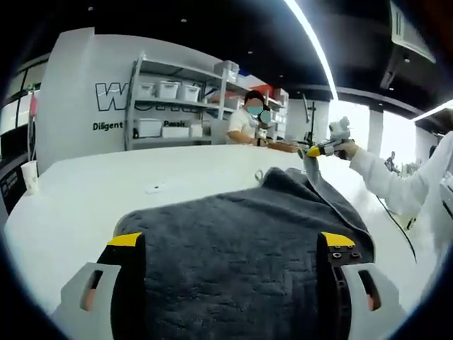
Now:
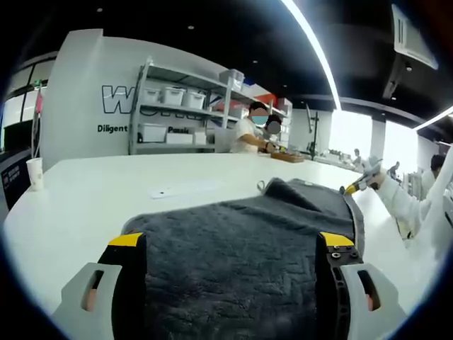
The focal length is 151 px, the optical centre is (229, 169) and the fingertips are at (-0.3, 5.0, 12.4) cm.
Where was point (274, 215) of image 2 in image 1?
[273, 207]
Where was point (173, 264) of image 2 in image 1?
[167, 263]
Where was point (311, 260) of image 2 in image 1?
[314, 256]
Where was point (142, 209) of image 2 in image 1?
[137, 205]
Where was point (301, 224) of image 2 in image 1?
[303, 216]
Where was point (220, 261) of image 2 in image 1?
[217, 259]
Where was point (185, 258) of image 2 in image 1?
[179, 256]
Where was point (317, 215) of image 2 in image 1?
[319, 206]
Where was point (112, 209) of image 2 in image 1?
[106, 206]
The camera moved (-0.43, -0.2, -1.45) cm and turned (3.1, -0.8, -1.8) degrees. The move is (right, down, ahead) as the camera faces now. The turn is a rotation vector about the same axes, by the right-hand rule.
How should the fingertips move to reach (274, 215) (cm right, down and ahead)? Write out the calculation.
Match in image 1: (273, 207)
Lens distortion: small
Corrected for the turn = (273, 207) rotated by (-3.1, 0.8, 1.8) degrees = (275, 217)
Parallax in y = 217 - 215 = 2 px, too small to triangulate
Depth: about 27.6 cm
Right of the camera: about 8.8 cm
Down from the camera: about 9.0 cm
Offset = (right, down, depth) - fingertips = (8.8, 9.0, 27.6) - (-0.3, 5.0, 12.4) = (9.1, 4.0, 15.2) cm
Is that point where the fingertips would close? no
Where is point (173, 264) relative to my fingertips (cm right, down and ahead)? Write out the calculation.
Match in image 1: (167, 263)
Lens distortion: too large to triangulate
Depth: about 14.0 cm
Right of the camera: about -6.5 cm
Down from the camera: about 11.0 cm
Offset = (right, down, depth) - fingertips = (-6.5, 11.0, 14.0) - (-0.3, 5.0, 12.4) = (-6.2, 6.0, 1.6) cm
Is that point where the fingertips would close? no
